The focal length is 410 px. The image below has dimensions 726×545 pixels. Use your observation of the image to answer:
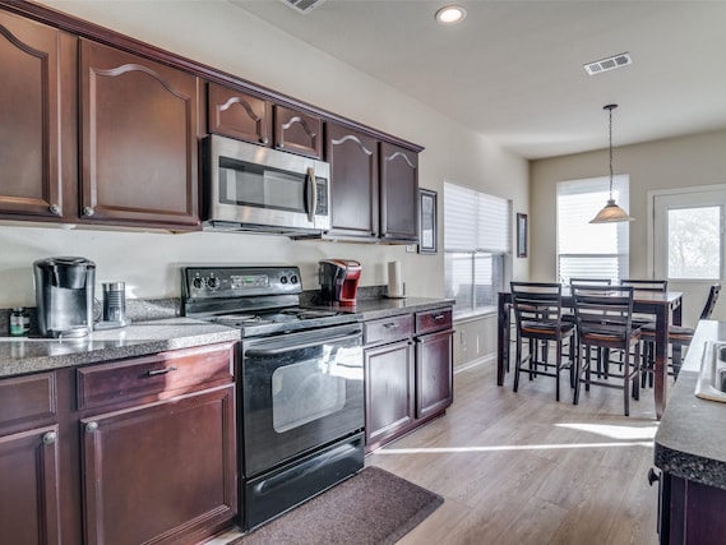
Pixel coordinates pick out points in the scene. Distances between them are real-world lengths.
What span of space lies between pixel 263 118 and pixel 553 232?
4736 mm

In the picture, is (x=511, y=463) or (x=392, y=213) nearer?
(x=511, y=463)

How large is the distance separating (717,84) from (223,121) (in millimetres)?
3992

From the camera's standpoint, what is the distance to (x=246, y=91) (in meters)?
2.11

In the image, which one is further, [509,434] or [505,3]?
[509,434]

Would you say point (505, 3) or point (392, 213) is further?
point (392, 213)

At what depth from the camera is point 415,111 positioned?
151 inches

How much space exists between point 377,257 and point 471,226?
1.70 metres

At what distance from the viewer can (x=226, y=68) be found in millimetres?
2404

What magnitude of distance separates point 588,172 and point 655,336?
2849 mm

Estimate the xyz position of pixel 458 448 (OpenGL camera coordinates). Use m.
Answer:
(0.61, -1.12, -2.64)

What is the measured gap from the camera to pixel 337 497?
2.11 metres

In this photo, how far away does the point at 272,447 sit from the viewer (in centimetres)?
191

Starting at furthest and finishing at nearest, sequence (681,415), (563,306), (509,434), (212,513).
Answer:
(563,306), (509,434), (212,513), (681,415)

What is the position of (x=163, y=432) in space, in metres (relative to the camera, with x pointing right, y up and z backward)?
(-0.76, -0.61, -1.58)

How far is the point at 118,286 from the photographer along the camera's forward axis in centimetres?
183

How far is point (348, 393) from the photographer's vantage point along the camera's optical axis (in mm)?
2268

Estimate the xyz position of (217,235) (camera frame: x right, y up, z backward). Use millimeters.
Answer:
(-827, 211, -2354)

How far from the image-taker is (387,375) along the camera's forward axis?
8.49 feet

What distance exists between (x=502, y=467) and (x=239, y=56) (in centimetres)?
288

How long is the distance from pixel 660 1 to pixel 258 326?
2841mm

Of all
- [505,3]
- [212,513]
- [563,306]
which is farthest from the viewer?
[563,306]

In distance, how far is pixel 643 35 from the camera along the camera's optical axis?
2.69m
